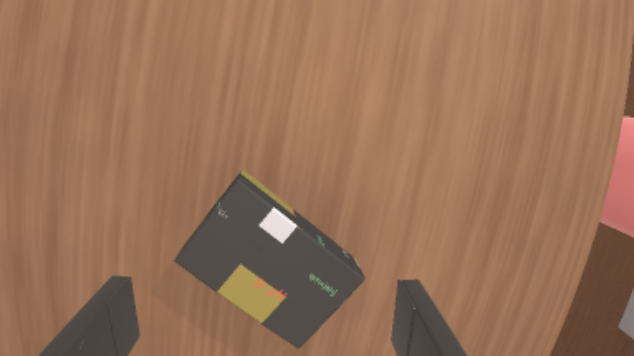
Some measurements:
What's the planar correction from the current tool axis to the box at (270, 262)? Use centimeters. Answer in JSON. Positive means right and up.
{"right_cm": 0, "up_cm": 1}
You're looking through the wrist camera. How would you move to aim straight at the surface at (121, 98)? Use centimeters. Answer in JSON. Positive means right and up.
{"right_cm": -6, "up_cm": 7}
Compute the x-y correction (end-effector frame, no approach) needed to point the gripper at the surface at (563, 171). Use centimeters. Answer in JSON. Count right and up as positive.
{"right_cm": 14, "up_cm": 4}
Tell me how to nudge the arm so it's aiming right at the surface at (424, 181). Use centimeters. Answer in JSON. Count right and up as positive.
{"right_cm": 6, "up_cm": 3}
How far does the hand need to go straight ahead to be even with the box at (270, 262)? Use centimeters. Answer in JSON.
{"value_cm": 2}
